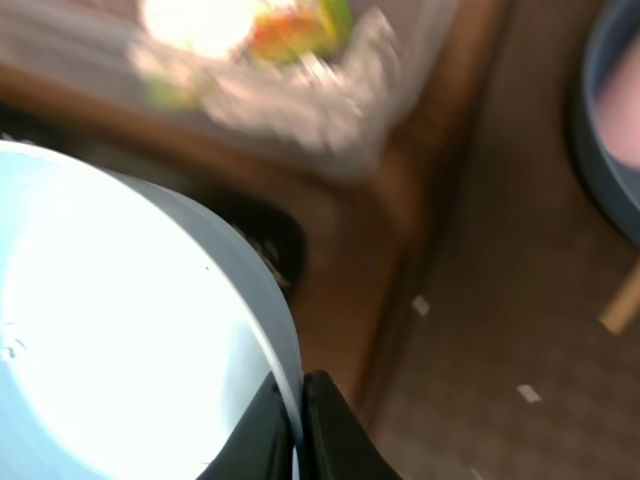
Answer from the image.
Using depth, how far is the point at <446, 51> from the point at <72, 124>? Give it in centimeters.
Around 25.0cm.
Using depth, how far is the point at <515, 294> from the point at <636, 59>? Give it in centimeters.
Around 12.8cm.
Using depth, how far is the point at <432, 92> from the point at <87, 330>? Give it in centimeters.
Around 24.1cm.
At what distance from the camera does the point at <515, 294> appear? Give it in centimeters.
Around 24.2cm.
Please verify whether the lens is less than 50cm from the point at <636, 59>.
Yep.
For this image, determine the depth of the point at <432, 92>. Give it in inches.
Around 11.0in.
